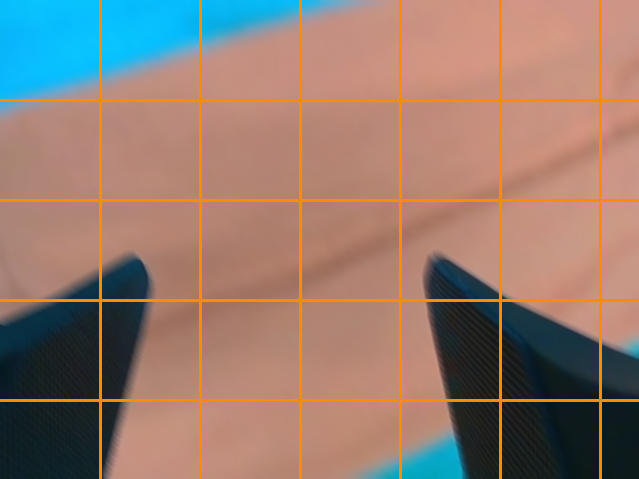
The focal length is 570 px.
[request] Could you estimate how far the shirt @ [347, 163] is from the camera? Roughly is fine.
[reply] The camera is 0.28 meters from the shirt @ [347, 163].
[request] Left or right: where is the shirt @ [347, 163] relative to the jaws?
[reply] Should be right.
